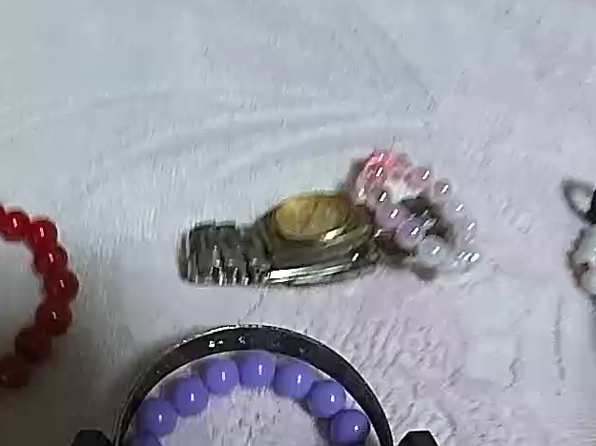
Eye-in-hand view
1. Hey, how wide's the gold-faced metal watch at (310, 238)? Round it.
2 cm
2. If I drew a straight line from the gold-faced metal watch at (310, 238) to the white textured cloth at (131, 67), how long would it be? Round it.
12 cm
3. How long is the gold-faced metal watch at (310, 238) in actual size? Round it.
6 cm
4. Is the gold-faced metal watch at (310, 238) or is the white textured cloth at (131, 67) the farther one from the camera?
the white textured cloth
